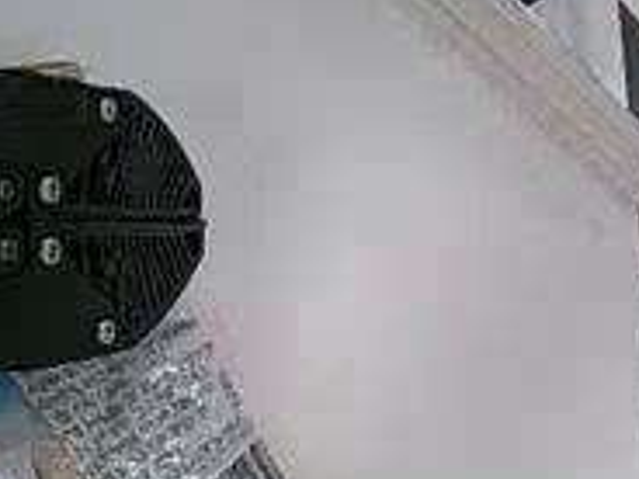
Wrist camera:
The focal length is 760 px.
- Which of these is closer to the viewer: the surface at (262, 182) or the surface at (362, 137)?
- The surface at (262, 182)
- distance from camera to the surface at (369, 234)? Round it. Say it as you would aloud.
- Twelve inches
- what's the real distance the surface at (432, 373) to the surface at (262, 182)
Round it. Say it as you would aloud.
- Four inches
